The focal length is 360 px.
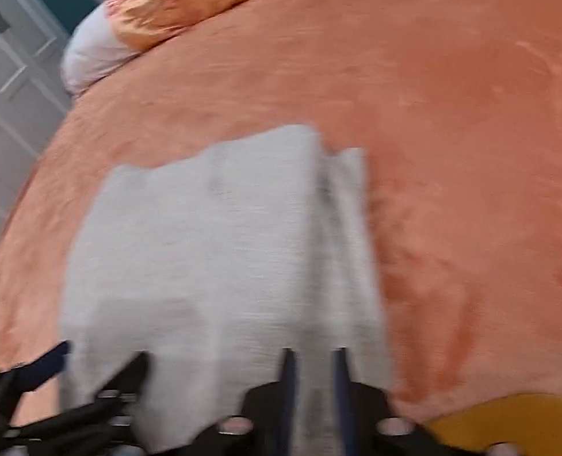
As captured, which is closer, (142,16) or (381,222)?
(381,222)

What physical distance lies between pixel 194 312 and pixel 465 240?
0.172m

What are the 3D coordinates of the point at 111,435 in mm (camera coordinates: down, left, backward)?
(85, 75, -121)

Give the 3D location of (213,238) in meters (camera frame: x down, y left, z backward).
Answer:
(0.006, 0.042, -0.217)

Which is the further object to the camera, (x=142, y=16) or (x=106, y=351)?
(x=142, y=16)

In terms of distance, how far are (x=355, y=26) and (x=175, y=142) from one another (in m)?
0.307

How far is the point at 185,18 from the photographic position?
918 millimetres

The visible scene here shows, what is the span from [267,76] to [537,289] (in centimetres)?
41.2

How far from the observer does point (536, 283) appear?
0.167 metres

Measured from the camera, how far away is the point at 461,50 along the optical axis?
1.078ft

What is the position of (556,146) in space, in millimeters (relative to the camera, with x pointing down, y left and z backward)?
(-72, -213, -213)

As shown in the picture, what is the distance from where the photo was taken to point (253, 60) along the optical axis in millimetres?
514

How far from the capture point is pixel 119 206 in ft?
0.943

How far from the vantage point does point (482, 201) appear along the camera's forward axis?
216 millimetres

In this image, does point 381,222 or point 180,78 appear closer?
point 381,222

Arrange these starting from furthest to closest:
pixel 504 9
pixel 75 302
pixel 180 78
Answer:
1. pixel 180 78
2. pixel 504 9
3. pixel 75 302

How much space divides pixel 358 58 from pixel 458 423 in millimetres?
395

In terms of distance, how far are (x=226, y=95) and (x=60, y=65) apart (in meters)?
1.962

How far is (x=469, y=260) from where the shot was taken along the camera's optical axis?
197mm

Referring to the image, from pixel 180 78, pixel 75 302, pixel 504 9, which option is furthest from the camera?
pixel 180 78

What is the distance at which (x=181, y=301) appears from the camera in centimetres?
19.7

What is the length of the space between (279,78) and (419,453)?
448mm

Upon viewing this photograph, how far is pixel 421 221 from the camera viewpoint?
22.8cm
